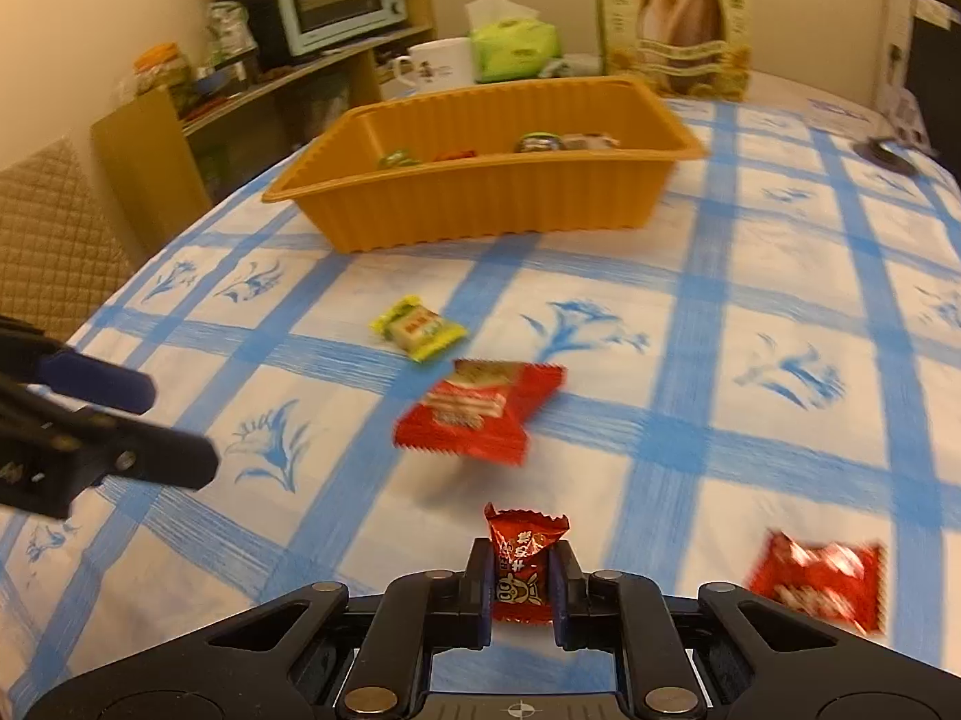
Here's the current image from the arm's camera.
Input: Rejecting the object shown higher in the frame, which of the green tissue pack or the large red packet at <480, 410> would be chosen?
Output: the large red packet
Input: If the green tissue pack and the small red candy at <521, 564> were towed in a line straight toward the camera, would the green tissue pack be in front?
Output: no
Input: Scanning this photo from bottom to top, which of the small red candy at <521, 564> or the green tissue pack do you reach last?
Output: the green tissue pack
